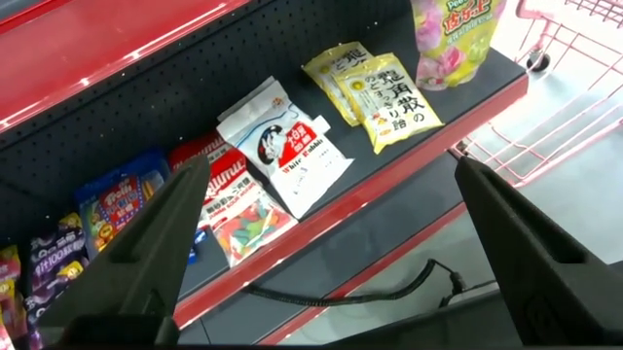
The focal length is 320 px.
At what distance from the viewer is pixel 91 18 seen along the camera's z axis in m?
0.157

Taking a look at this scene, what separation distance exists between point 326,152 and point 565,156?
2.839 ft

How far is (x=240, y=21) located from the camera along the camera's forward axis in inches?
20.88

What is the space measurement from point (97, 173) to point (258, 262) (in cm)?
34.4

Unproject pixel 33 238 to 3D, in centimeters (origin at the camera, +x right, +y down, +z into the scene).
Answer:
(-50.1, 10.1, 57.6)

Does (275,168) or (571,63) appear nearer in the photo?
(275,168)

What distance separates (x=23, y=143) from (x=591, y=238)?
1299 millimetres

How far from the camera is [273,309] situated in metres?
0.850

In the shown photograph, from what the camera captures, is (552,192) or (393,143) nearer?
(393,143)

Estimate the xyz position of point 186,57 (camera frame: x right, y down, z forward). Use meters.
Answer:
(-0.205, -0.205, 0.524)

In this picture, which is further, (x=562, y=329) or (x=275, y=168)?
(x=275, y=168)

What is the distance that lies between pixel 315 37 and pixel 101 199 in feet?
1.628

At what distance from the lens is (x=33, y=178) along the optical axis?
1.734ft

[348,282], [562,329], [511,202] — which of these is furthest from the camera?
[348,282]

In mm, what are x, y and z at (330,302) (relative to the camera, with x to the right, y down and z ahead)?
(51, 321, 852)

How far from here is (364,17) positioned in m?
0.663

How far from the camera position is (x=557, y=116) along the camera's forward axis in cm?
106.8

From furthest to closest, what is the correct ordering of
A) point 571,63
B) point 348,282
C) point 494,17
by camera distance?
point 571,63
point 348,282
point 494,17

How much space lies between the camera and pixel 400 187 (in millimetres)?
950

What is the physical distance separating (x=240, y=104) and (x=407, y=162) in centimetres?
33.3

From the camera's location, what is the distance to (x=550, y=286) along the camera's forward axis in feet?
0.251

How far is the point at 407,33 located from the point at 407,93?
182 millimetres

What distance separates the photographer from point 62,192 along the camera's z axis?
57.0cm
